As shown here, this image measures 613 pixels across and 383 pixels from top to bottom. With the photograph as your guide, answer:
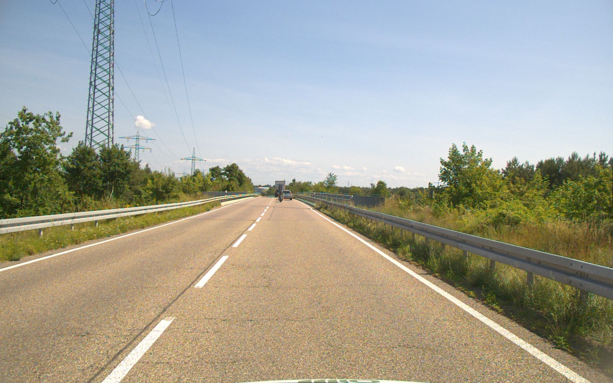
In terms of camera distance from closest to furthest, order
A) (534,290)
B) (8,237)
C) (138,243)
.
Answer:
1. (534,290)
2. (8,237)
3. (138,243)

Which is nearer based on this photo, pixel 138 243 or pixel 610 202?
pixel 138 243

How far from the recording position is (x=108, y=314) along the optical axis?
635 cm

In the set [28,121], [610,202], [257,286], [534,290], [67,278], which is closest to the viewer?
[534,290]

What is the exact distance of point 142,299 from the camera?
7.31 metres

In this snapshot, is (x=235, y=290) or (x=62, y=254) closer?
(x=235, y=290)

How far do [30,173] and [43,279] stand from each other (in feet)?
62.4

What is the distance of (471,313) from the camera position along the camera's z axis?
6.53 metres

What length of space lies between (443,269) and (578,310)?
378cm

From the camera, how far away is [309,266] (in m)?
10.6

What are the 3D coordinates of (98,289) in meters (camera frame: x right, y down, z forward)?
(-3.26, 1.48, 7.90)

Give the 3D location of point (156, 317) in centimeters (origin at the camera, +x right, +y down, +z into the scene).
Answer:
(-188, 150, 628)

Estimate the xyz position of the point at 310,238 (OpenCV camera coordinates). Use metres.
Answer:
(-0.04, 1.56, 16.70)

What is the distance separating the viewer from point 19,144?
2298 cm

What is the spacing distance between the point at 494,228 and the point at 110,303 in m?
11.9

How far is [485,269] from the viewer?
27.9 feet

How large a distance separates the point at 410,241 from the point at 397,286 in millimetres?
4486

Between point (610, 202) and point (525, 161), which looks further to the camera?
point (525, 161)

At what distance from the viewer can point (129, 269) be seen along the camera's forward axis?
10.1m

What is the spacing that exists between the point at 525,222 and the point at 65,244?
13.5 m

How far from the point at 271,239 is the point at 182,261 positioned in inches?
222

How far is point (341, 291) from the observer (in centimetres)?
799

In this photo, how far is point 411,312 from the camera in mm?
6639
